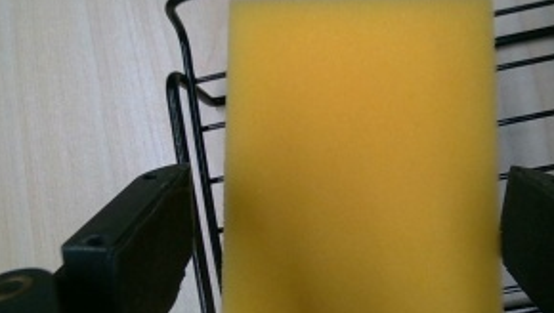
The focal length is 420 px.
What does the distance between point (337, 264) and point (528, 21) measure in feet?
0.444

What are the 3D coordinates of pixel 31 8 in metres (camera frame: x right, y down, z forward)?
(-0.114, -0.069, 0.200)

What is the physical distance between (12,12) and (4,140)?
6.0 cm

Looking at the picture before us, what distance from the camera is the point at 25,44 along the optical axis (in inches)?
7.84

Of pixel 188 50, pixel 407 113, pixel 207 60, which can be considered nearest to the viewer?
pixel 407 113

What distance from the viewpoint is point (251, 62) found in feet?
0.365

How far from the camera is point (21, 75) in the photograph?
0.198 meters

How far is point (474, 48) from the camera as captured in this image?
10.3cm

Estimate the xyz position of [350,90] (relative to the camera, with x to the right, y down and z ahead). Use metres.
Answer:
(0.019, -0.017, 0.107)

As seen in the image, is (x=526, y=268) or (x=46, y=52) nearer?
(x=526, y=268)

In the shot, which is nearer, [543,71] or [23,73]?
[543,71]

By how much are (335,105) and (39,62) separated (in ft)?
0.512

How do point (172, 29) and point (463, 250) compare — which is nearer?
point (463, 250)

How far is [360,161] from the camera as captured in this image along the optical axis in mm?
105

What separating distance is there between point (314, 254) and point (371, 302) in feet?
0.060

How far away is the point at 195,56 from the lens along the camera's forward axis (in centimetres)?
18.5

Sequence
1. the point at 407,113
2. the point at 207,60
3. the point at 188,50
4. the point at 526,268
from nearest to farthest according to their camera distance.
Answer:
the point at 526,268 < the point at 407,113 < the point at 188,50 < the point at 207,60

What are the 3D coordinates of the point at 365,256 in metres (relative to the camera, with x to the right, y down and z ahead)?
(0.022, 0.025, 0.103)

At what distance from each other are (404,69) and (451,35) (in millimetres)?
15

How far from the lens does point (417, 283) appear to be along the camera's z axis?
0.101 meters

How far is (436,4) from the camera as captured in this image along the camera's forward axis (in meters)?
0.105

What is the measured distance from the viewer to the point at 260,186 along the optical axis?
108 mm
